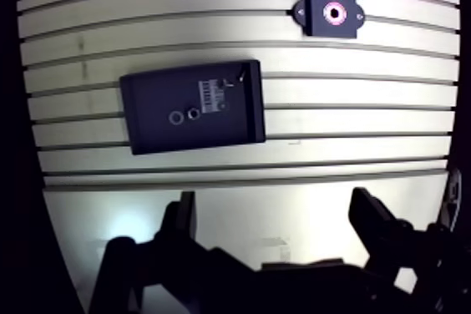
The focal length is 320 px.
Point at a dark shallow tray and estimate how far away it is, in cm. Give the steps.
Position in the image: (150, 129)
Opposite edges: (124, 114), (263, 100)
Size in the image = √((263 - 124)² + (114 - 100)²) = 140 px
Real size ≈ 21.1 cm
Depth = focal length × real size / size in the image = 320 × 21.1 / 140 = 48.2 cm
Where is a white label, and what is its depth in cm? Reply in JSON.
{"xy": [212, 90], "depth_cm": 48.3}
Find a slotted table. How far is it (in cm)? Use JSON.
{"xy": [351, 134], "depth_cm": 51.6}
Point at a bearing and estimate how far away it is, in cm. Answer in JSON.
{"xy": [177, 118], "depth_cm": 49.8}
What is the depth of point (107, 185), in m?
0.55
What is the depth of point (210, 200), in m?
0.55
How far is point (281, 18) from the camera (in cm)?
44.8
